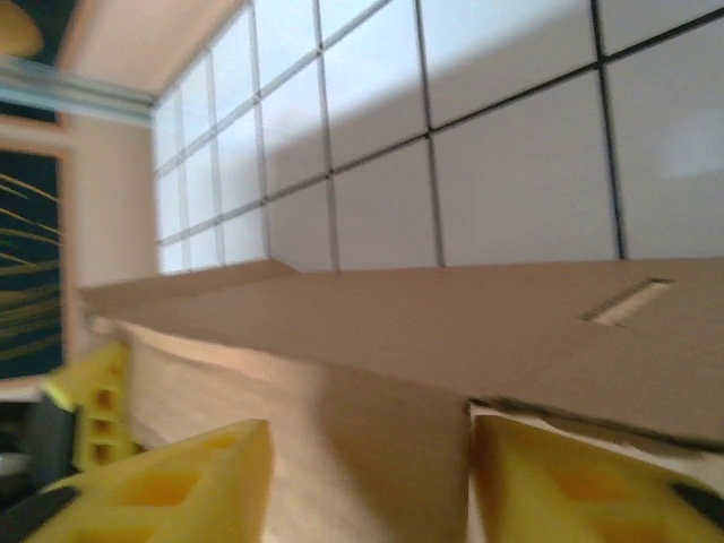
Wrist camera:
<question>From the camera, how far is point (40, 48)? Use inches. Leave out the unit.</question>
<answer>21.8</answer>
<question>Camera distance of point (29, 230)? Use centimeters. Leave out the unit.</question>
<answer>59.8</answer>
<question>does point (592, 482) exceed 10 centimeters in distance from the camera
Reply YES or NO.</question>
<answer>NO.</answer>
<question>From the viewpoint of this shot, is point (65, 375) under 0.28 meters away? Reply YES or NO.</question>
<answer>YES.</answer>
